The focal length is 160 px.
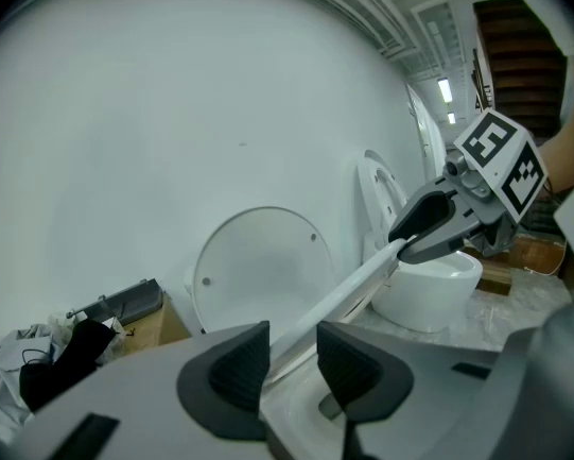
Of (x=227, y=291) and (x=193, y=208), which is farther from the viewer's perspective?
(x=193, y=208)

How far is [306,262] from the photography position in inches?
15.77

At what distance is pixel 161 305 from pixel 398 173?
5.985ft

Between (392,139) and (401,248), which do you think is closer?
(401,248)

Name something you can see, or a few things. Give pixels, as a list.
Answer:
- seat [353, 290]

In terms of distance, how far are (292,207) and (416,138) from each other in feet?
7.982

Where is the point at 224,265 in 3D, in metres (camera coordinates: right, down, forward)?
(-0.124, 0.068, 0.299)

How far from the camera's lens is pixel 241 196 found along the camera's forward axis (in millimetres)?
545

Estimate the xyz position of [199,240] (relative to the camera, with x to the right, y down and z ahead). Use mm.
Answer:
(-280, 31, 478)

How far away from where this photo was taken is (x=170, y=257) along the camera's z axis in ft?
1.409

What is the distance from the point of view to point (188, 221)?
45.8 cm

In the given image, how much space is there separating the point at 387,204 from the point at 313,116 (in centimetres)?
57.6

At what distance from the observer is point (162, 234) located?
418 mm

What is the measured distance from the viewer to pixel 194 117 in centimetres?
43.9

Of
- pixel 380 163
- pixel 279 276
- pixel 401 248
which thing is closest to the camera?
pixel 401 248

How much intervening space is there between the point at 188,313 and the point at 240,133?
658 millimetres

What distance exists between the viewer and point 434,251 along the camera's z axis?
132 mm

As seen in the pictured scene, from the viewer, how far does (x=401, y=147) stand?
1.359 m
